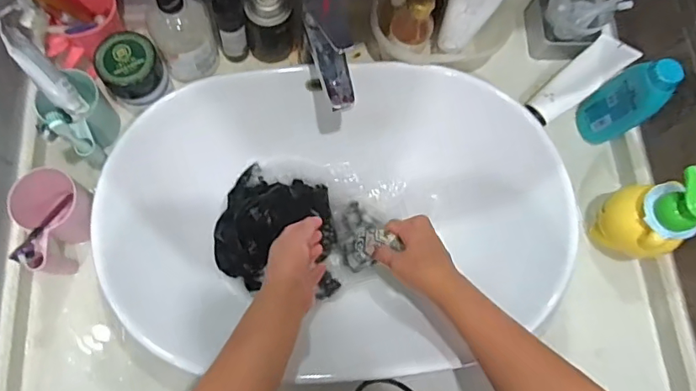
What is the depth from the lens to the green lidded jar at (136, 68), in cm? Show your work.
Opposite edges: (110, 36), (151, 104)
Real span parallel to the image plane ≈ 10.3 cm
Apparent span = √((151 - 110)² + (104 - 36)²) = 79 px
Focal length ≈ 510 px
Depth = focal length · real span / apparent span = 510 · 10.3 / 79 = 66.5 cm
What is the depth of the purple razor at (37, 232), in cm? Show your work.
Opposite edges: (73, 196), (13, 262)
Real span parallel to the image plane ≈ 10.0 cm
Apparent span = √((73 - 13)² + (262 - 196)²) = 89 px
Depth = focal length · real span / apparent span = 510 · 10.0 / 89 = 57.3 cm
